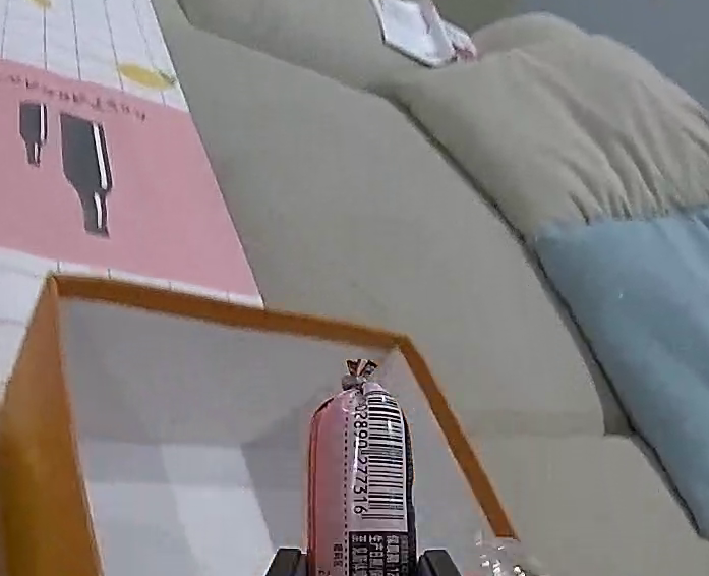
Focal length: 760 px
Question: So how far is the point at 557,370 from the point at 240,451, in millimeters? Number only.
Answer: 423

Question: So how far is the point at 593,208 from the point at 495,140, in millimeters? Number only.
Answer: 167

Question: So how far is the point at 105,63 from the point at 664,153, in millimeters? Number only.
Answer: 752

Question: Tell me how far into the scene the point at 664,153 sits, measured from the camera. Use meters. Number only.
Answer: 1.020

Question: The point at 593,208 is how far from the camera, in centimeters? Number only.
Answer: 95.8

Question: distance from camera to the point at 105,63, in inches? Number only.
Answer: 29.3

